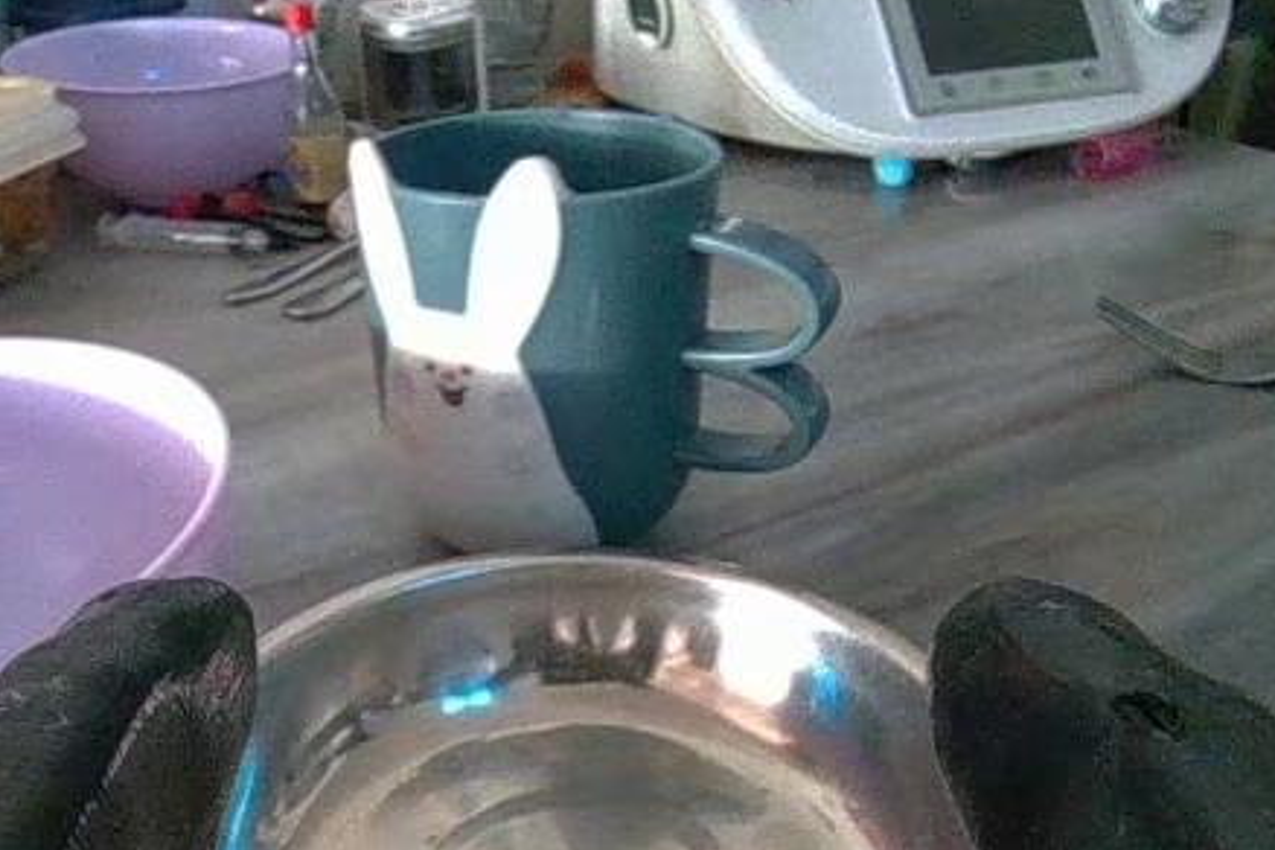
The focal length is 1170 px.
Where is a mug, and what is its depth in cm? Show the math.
Location: (539, 243)
Edges: (378, 350), (837, 291)
Apparent span = sqrt((837 - 378)**2 + (350 - 291)**2) = 463 px
Physical span ~ 9.7 cm
Depth = focal length * physical span / apparent span = 1170 * 9.7 / 463 = 24.5 cm
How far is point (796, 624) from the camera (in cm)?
21.8
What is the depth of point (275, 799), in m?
0.198
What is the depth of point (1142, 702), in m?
0.074
